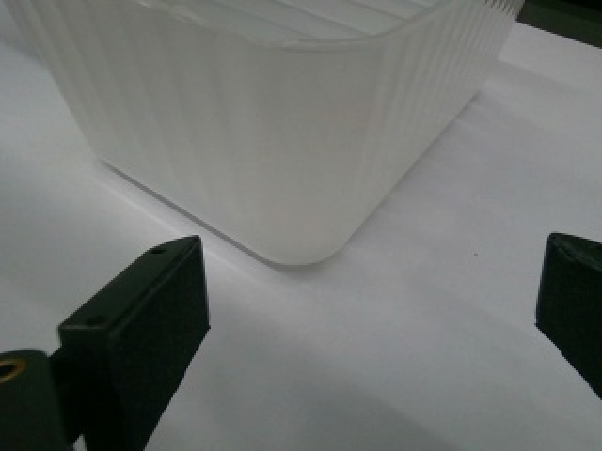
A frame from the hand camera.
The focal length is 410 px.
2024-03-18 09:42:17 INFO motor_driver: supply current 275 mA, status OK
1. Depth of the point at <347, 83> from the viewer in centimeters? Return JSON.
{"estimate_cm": 9.5}
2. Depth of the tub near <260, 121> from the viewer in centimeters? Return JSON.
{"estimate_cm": 10.9}
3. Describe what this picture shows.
A translucent white ribbed plastic container sits on a white surface, with dark gripper fingers at the left and right edges.
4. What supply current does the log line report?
The log line reports a supply current of 275 mA.
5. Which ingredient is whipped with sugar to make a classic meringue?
Egg whites.
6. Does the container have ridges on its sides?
Yes, it does.
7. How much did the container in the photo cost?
Can't tell from the photo.
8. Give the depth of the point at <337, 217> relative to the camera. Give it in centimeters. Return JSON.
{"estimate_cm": 13.4}
